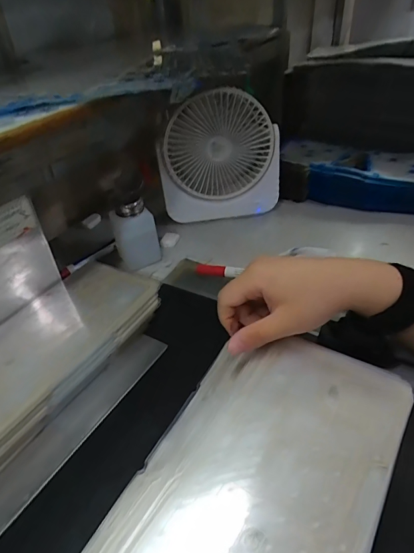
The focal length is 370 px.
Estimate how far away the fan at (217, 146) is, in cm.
59.1
